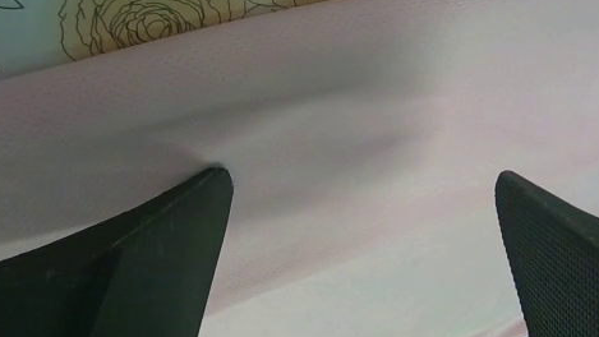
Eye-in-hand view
Exercise: find the lateral displacement from the fingertips to the pink cloth at 365,118. -> 0.2 centimetres to the right.
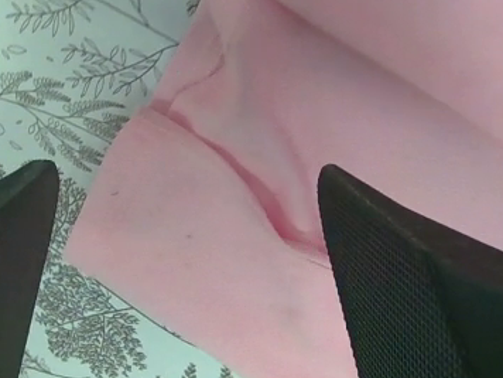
Exercise: find the lateral displacement from the fingertips to the pink cloth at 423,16. -> 7.7 centimetres to the right.
